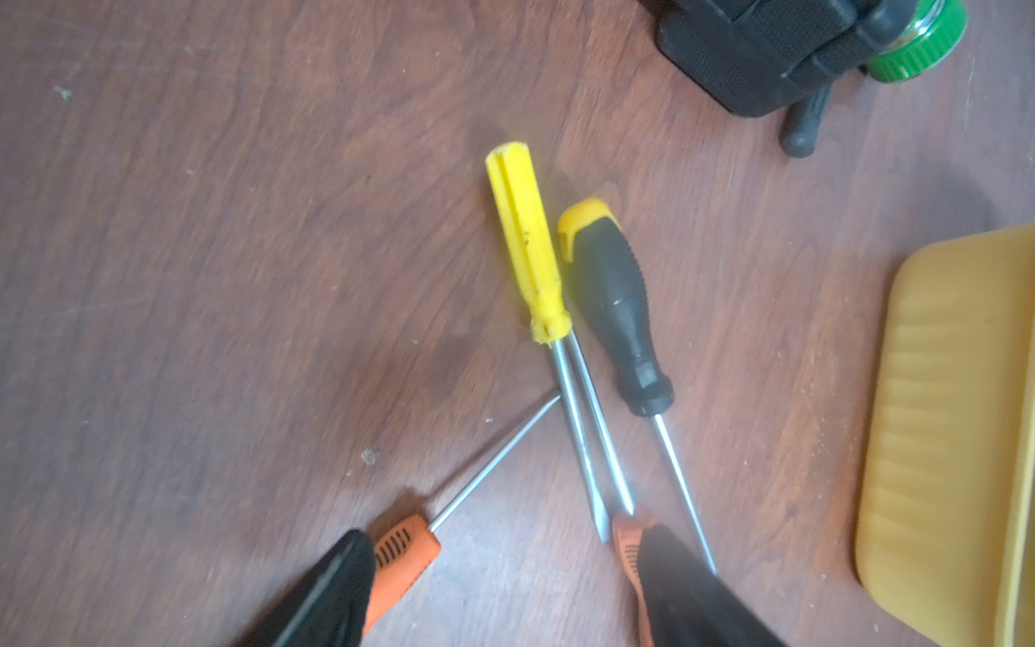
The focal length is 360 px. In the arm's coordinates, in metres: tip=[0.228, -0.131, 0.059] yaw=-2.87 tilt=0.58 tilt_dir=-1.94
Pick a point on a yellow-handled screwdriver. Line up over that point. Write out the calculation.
Yellow-handled screwdriver: pixel (527, 247)
Where the gripper would land: (462, 465)
Offset right in the image: about 0.020 m
Offset up in the image: about 0.079 m
Image right, in the arm's axes = (cos(yaw), sin(yaw)) = (cos(-2.87), sin(-2.87)) = (-0.963, -0.268)
Image up, in the arm's axes = (-sin(yaw), cos(yaw)) = (0.268, -0.963)
Move = offset right * image right + offset up * image up = 0.020 * (-0.963, -0.268) + 0.079 * (0.268, -0.963) = (0.002, -0.081) m
Target = tip + move = (0.228, -0.131) + (0.002, -0.081) = (0.230, -0.212) m
Distance to move = sqrt(0.002^2 + (-0.081)^2) = 0.081 m
Lined up to begin with (within 0.02 m)? 0.081 >= 0.02, so no
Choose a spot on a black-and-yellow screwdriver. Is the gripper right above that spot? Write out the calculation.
Black-and-yellow screwdriver: pixel (611, 303)
Where the gripper would land: (462, 465)
Offset right in the image: about 0.053 m
Offset up in the image: about 0.059 m
Image right, in the arm's axes = (cos(yaw), sin(yaw)) = (cos(-2.87), sin(-2.87)) = (-0.963, -0.268)
Image up, in the arm's axes = (-sin(yaw), cos(yaw)) = (0.268, -0.963)
Move = offset right * image right + offset up * image up = 0.053 * (-0.963, -0.268) + 0.059 * (0.268, -0.963) = (-0.035, -0.071) m
Target = tip + move = (0.228, -0.131) + (-0.035, -0.071) = (0.193, -0.202) m
Distance to move = sqrt((-0.035)^2 + (-0.071)^2) = 0.079 m
Lined up (within 0.02 m)? 0.079 >= 0.02, so no
